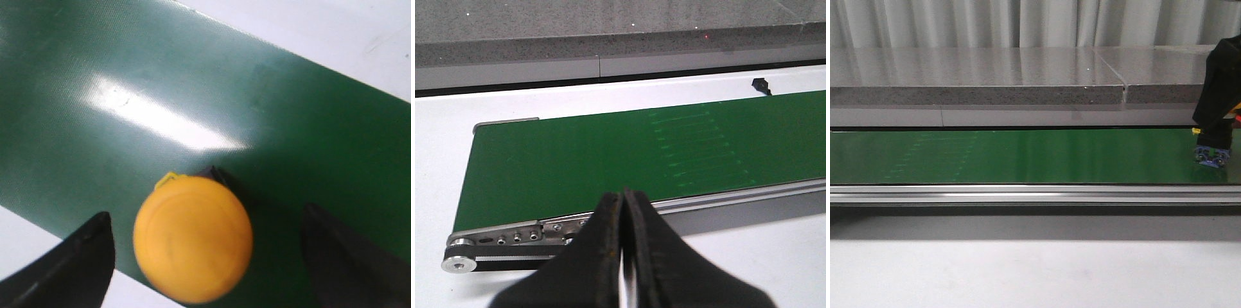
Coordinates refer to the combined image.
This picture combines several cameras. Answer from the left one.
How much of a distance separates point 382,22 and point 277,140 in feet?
0.484

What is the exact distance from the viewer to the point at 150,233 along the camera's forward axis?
0.098 metres

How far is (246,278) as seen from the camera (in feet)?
0.544

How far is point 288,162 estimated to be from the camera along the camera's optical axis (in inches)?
6.58

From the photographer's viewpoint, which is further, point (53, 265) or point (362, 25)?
point (362, 25)

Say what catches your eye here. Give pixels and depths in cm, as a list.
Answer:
- glossy green conveyor belt [129, 77]: 17.8 cm
- round yellow plastic button [193, 239]: 9.4 cm

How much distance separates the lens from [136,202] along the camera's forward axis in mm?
173

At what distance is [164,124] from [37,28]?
9.4 centimetres

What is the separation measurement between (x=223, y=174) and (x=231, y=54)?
6.5 cm

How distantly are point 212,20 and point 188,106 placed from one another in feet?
0.163

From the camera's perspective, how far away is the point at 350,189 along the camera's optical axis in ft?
0.537

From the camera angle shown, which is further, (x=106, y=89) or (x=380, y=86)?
(x=380, y=86)

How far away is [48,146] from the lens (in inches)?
7.07

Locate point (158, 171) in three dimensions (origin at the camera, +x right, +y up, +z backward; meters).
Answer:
(-0.025, -0.014, -0.173)

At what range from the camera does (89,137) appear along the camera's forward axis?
0.178 m

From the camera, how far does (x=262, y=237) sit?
0.166m

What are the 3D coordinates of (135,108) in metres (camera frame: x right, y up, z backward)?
(-0.038, 0.021, -0.176)
